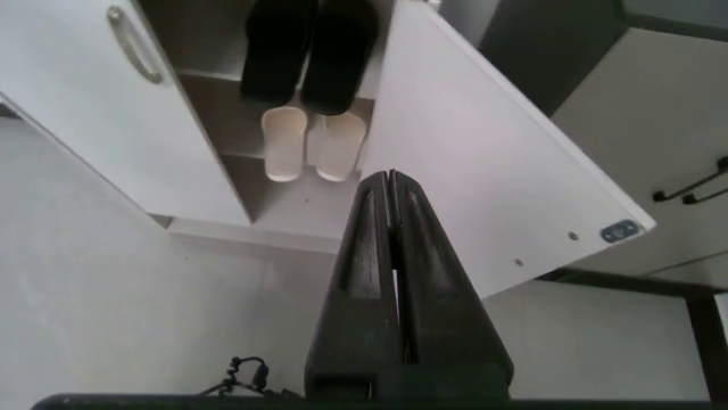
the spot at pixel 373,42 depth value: 56.5 cm
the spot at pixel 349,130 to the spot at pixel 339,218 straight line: 32.9 cm
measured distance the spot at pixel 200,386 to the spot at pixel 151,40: 89.8 cm
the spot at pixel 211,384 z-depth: 99.0 cm
